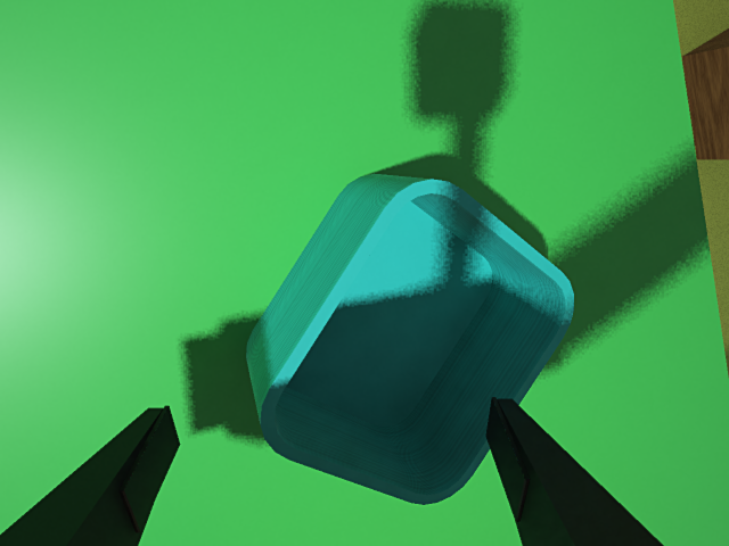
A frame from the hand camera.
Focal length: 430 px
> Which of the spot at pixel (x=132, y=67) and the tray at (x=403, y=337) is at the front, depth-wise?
The spot at pixel (x=132, y=67)
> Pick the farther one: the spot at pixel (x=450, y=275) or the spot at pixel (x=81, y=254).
The spot at pixel (x=450, y=275)
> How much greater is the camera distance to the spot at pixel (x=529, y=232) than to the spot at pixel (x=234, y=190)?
5.2 cm
